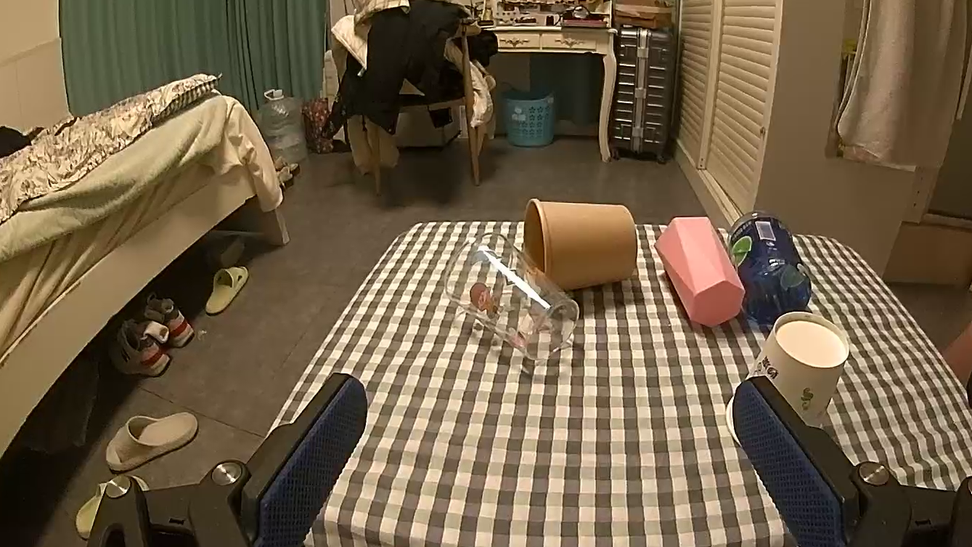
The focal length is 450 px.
Of the two, the white paper cup near (x=805, y=349) and the brown paper cup near (x=583, y=244), the one nearest the camera is the white paper cup.
In reality, the brown paper cup near (x=583, y=244) is 75 mm wide.
The longest visible dimension of the brown paper cup near (x=583, y=244) is 111 mm.
Straight-line distance, the pink box near (x=696, y=261) to the white paper cup near (x=805, y=349): 155 mm.
The camera sees the blue bottle at a depth of 364 mm.
